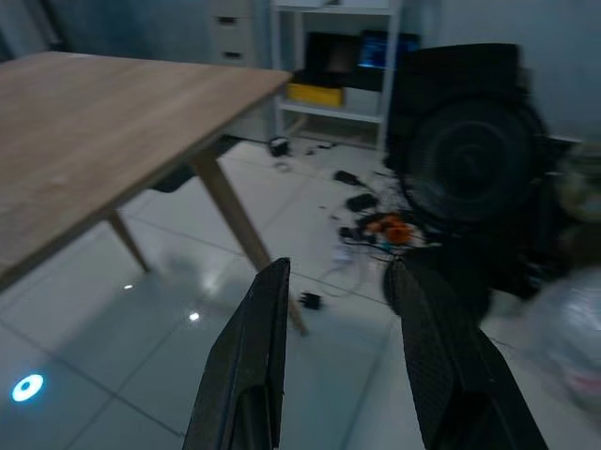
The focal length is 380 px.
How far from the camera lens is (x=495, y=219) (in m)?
0.89

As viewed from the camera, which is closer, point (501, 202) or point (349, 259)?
point (501, 202)

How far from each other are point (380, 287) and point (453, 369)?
1139 mm

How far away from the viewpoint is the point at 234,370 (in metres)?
0.07

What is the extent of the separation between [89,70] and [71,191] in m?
0.52

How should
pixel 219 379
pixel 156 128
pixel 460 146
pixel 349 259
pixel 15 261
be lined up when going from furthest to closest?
pixel 349 259 → pixel 460 146 → pixel 156 128 → pixel 15 261 → pixel 219 379

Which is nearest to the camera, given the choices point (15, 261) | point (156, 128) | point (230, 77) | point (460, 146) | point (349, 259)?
point (15, 261)

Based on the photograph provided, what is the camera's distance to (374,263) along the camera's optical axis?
125.5 centimetres

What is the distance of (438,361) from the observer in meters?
0.07

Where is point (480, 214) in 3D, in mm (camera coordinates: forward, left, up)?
(893, -421, 11)

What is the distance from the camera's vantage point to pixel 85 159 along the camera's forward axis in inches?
18.01

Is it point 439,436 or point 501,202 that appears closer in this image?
point 439,436

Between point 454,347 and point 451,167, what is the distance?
0.87 metres

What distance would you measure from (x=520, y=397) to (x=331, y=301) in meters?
1.10

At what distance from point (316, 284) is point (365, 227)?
0.31m

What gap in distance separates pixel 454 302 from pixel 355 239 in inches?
50.15

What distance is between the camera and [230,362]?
71mm

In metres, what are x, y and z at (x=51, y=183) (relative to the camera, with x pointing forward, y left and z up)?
(0.419, 0.272, 0.039)

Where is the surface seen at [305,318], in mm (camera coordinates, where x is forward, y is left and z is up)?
(1102, -16, -285)

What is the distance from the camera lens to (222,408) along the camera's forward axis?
0.06 meters

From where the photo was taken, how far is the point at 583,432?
32.42 inches

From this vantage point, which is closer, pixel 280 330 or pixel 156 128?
pixel 280 330

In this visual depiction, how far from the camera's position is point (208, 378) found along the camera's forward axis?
2.79 inches
